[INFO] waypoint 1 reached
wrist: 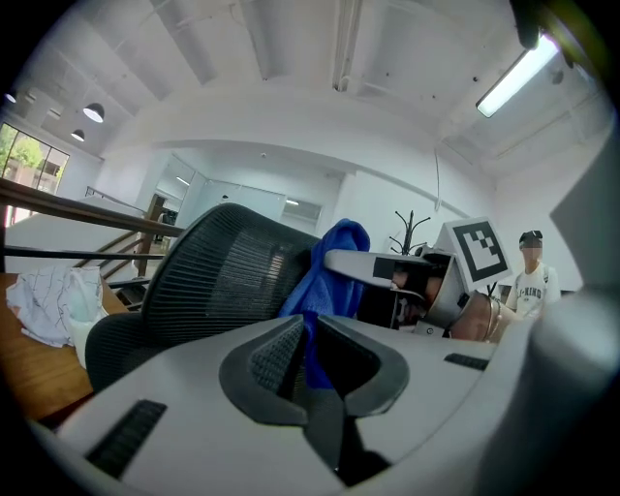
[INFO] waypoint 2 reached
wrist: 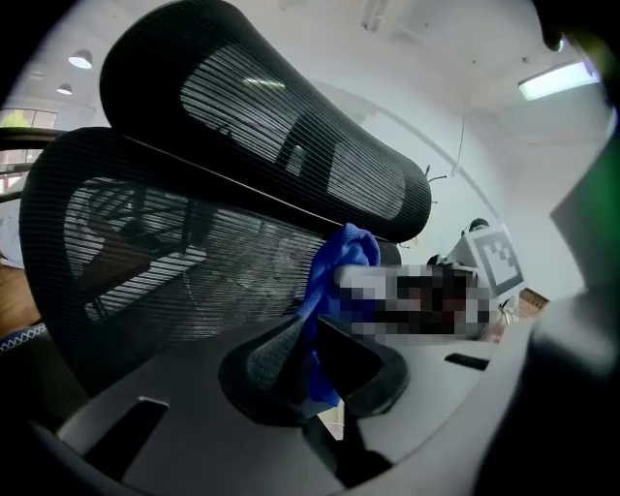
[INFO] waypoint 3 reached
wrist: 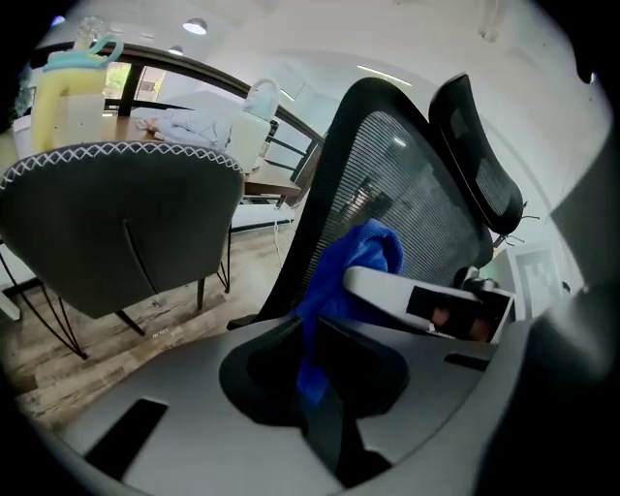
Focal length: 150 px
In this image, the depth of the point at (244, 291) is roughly 0.9m.
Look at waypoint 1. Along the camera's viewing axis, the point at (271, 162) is 3.0m out.
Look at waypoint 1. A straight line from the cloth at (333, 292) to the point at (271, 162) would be 3.6m long.
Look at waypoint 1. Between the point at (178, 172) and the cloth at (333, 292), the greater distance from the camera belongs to the point at (178, 172).
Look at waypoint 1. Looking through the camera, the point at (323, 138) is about 1.4m away.
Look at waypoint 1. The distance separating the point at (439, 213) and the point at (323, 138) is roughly 1.6m.
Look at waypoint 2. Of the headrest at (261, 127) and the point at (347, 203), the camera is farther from the point at (347, 203).
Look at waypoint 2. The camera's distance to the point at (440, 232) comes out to 1.3m.
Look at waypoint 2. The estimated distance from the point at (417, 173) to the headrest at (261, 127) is 0.2m.
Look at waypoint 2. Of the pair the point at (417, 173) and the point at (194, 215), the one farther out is the point at (417, 173).
